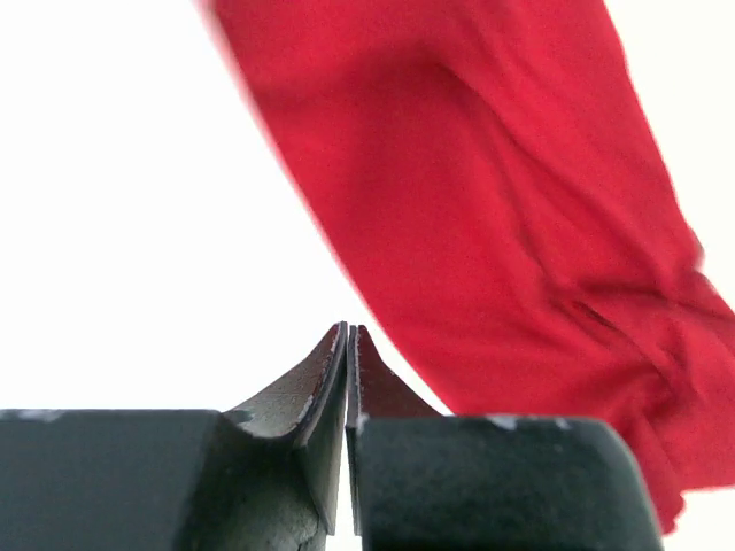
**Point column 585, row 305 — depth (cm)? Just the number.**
28.5

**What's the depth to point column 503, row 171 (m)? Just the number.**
0.273

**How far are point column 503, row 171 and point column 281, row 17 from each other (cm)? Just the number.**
15.2

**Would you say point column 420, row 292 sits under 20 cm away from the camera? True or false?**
false

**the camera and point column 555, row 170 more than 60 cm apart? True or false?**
false

